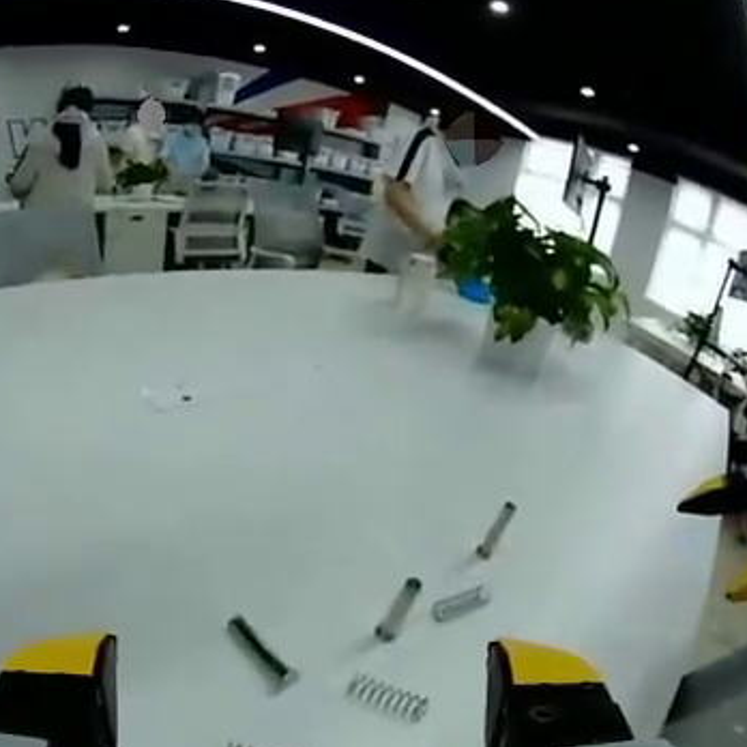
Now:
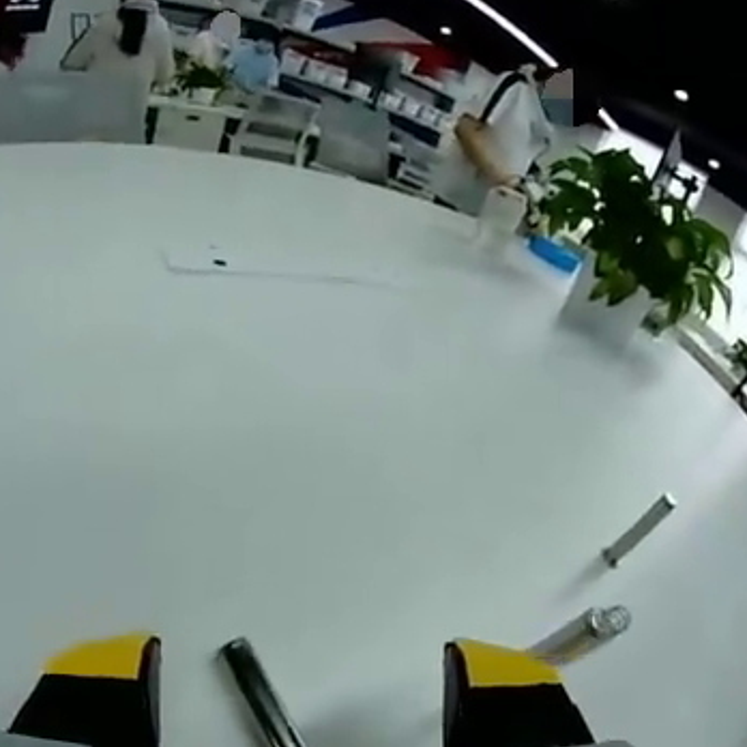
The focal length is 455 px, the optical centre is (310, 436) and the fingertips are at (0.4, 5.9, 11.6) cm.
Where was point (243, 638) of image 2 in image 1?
[240, 616]
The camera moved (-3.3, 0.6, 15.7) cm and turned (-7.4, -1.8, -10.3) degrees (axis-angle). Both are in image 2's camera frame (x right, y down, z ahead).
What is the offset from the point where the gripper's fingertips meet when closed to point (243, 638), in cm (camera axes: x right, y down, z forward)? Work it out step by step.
Same point in image 1: (240, 616)
Lens distortion: large, but it mostly cancels out here
With the camera's turn undone = (240, 616) rotated by (7.4, 1.8, 10.3) degrees = (232, 537)
Parallax in y = 537 - 638 = -101 px
Pixels from centre = 537 - 436 = 101 px
Depth = (focal length · move down - pixels from centre · move ahead) / parallax = (455 · 0.6 - 101 · 15.7) / (-101) = (273 - 1585.7) / (-101) = -1312.7 / (-101) = 13.0 cm
Right of the camera ≈ -2.1 cm
Down from the camera ≈ 6.3 cm
Offset = (right, down, depth) - fingertips = (-2.1, 6.3, 13.0) - (0.4, 5.9, 11.6) = (-2.5, 0.4, 1.4) cm
Would the fingertips close on that exact spot? no
